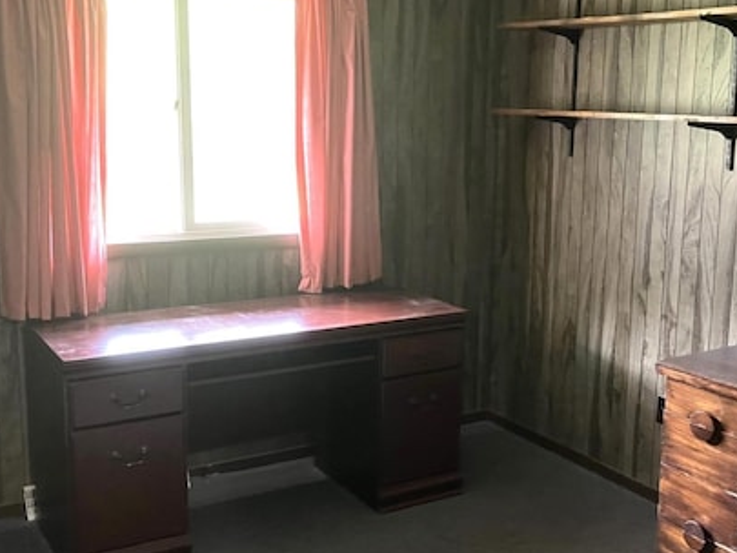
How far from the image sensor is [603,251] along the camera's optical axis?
3.64 metres

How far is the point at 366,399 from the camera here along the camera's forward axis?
135 inches

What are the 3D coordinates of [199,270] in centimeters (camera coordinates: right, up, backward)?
(-64, 2, -356)

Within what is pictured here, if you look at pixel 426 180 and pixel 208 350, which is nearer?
pixel 208 350

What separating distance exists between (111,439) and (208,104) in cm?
133

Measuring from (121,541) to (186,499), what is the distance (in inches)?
9.2

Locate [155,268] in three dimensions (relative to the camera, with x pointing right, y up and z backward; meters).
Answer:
(-0.79, 0.03, -3.48)

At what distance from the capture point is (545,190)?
3917 millimetres

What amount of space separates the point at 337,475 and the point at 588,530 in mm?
1018

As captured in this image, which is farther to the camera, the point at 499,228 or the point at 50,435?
the point at 499,228

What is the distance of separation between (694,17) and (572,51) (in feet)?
2.48

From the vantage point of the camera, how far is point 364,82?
3.66 metres

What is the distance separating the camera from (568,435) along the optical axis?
3.92m

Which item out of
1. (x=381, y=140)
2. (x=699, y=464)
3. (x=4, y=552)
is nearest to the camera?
(x=699, y=464)

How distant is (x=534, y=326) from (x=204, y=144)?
1.63m

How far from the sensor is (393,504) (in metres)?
3.45

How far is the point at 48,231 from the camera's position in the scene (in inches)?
125

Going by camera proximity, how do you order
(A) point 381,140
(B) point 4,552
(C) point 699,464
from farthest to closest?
(A) point 381,140 > (B) point 4,552 > (C) point 699,464

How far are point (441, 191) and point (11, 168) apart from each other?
5.83ft

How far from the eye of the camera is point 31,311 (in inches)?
126

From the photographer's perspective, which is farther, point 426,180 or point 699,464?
point 426,180

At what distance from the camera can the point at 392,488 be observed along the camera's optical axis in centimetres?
345

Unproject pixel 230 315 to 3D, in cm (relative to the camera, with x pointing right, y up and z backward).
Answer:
(-50, -14, -337)
